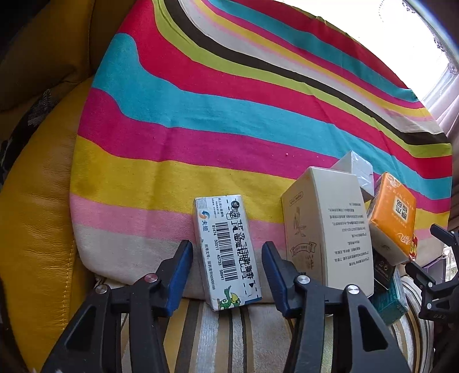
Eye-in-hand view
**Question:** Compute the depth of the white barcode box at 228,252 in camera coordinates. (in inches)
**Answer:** Roughly 4.0 inches.

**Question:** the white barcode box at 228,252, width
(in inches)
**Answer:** Roughly 1.2 inches.

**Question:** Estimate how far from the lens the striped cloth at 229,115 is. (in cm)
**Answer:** Roughly 17.7 centimetres.

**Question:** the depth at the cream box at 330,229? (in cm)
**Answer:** Roughly 8.9 centimetres.

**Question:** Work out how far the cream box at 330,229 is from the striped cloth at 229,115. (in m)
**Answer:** Roughly 0.150 metres.

